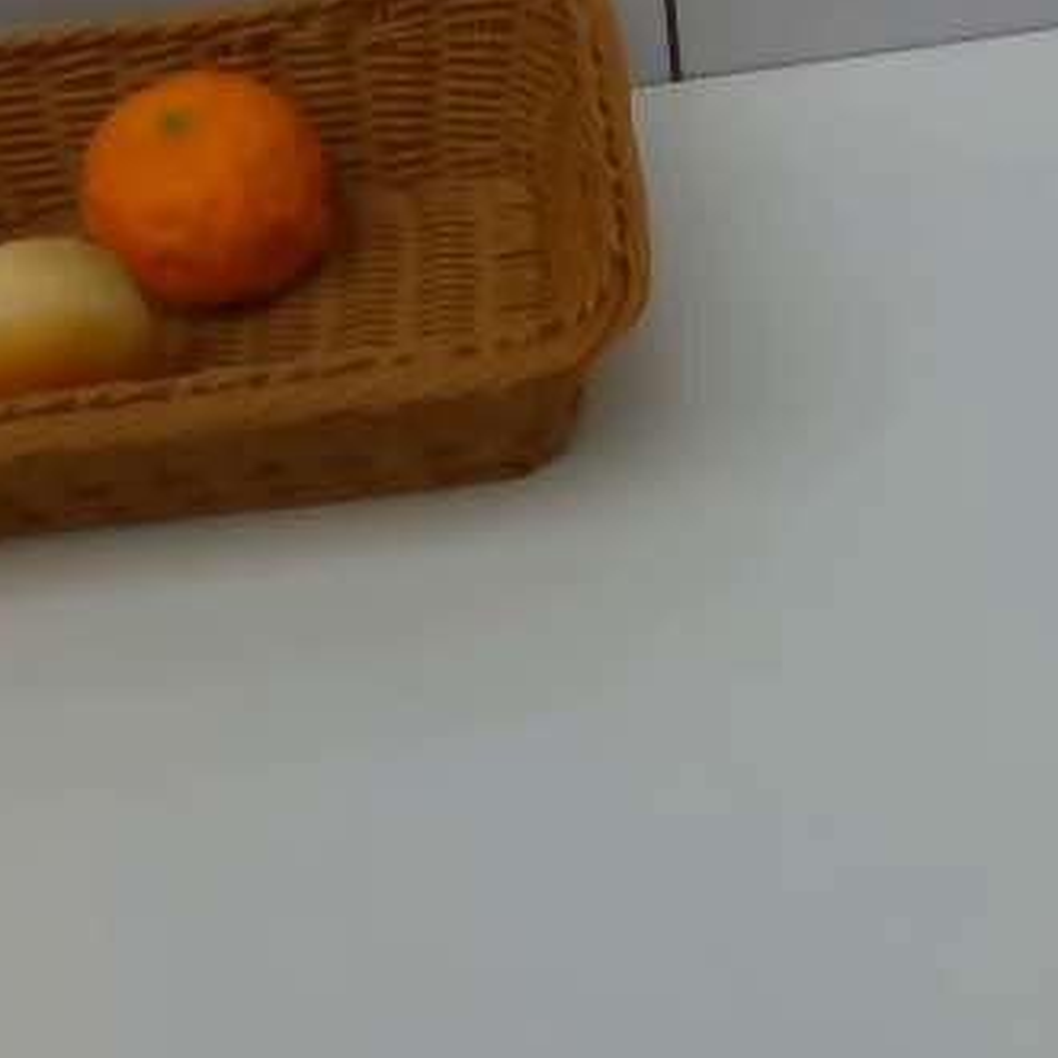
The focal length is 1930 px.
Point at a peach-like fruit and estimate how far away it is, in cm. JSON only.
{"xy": [24, 319], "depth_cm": 50.5}
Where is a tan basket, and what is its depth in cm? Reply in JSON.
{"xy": [193, 447], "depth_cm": 50.9}
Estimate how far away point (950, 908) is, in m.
0.432
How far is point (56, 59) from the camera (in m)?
0.612
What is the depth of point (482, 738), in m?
0.485
